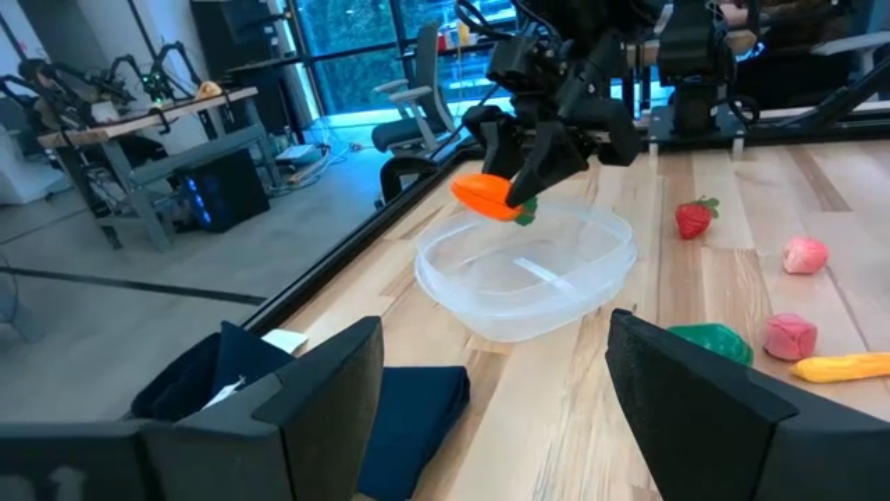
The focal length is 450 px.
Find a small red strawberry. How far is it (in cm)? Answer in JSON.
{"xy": [697, 213], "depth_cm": 42.5}
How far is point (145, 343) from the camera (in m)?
2.016
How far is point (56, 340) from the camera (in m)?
2.189
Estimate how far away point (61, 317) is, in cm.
239.9
